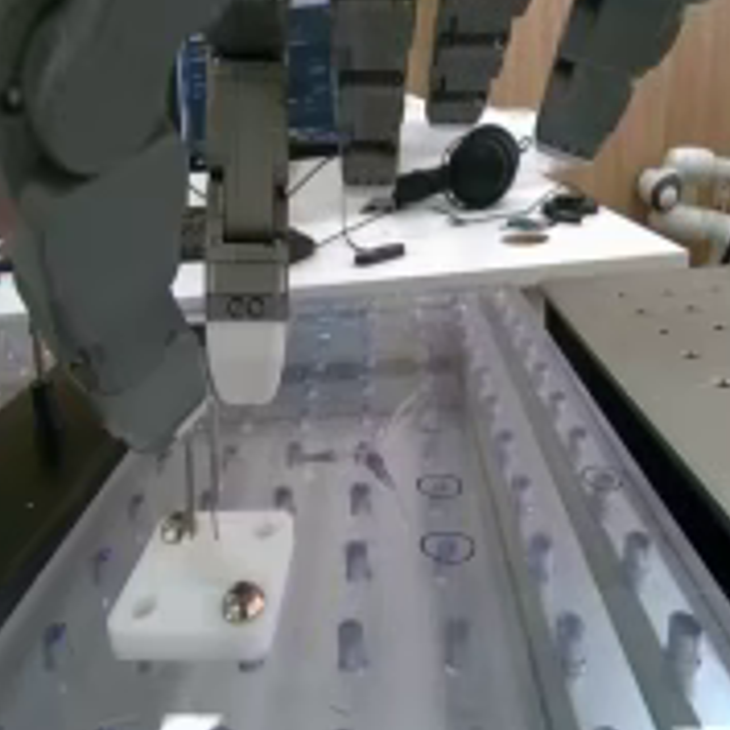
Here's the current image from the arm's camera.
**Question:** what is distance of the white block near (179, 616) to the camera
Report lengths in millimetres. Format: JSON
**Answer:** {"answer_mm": 132}

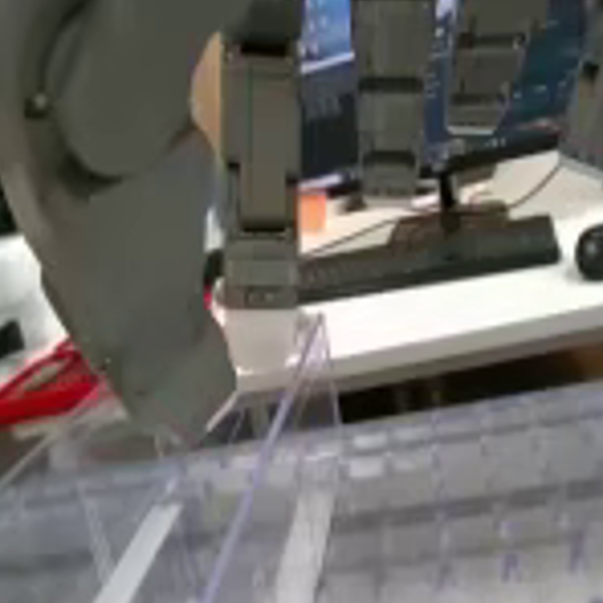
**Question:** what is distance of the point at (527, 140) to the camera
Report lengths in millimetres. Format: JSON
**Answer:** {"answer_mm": 847}

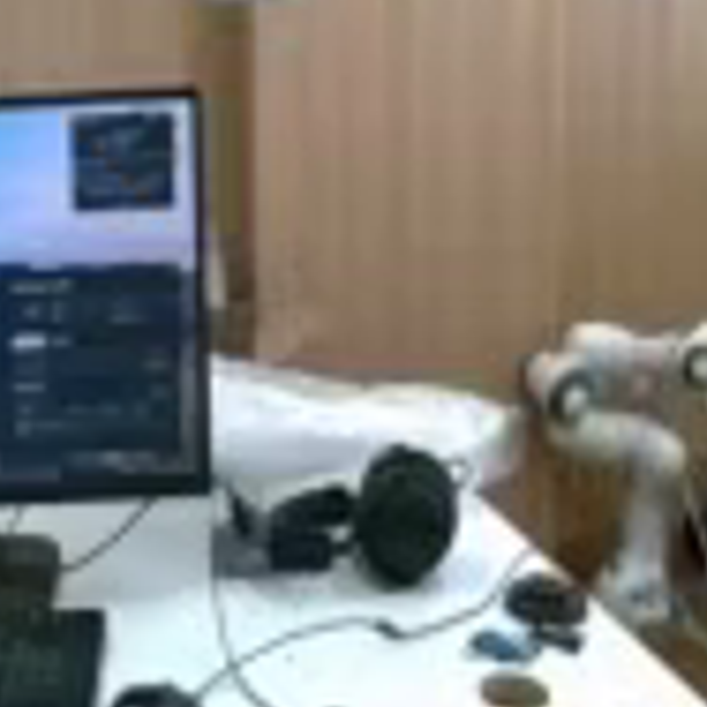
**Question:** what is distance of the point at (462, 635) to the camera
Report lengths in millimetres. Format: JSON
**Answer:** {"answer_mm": 1030}

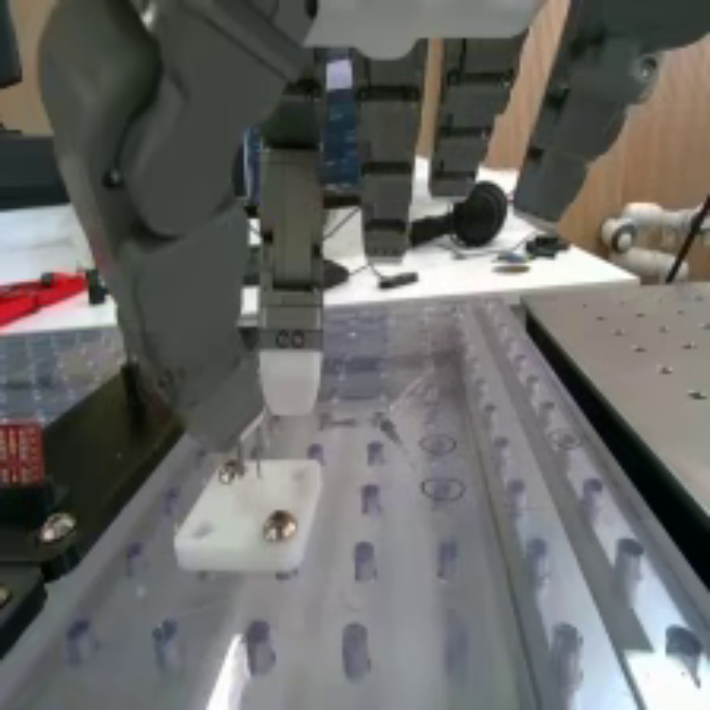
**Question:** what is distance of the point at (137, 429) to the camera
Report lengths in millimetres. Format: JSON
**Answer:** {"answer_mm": 194}

